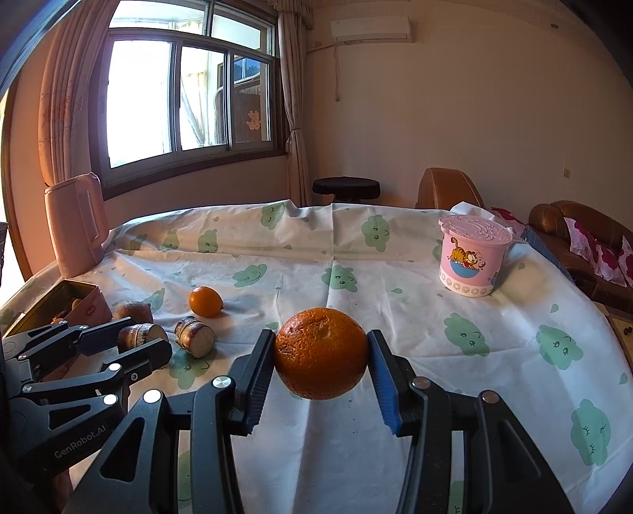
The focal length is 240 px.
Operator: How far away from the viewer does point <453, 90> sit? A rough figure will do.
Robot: The estimated depth of point <453, 90> from the camera is 1.5m.
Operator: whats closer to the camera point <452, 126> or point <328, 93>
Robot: Between point <452, 126> and point <328, 93>, the lens is nearest to point <452, 126>.
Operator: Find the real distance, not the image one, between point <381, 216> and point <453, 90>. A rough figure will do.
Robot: The 3D distance between point <381, 216> and point <453, 90> comes to 2.3m.
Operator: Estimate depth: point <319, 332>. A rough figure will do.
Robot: As far as I can tell, point <319, 332> is 0.1m from the camera.
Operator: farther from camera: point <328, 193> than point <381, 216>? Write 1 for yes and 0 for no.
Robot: 1
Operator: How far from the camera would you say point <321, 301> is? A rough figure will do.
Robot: The distance from the camera to point <321, 301> comes out to 0.3m.
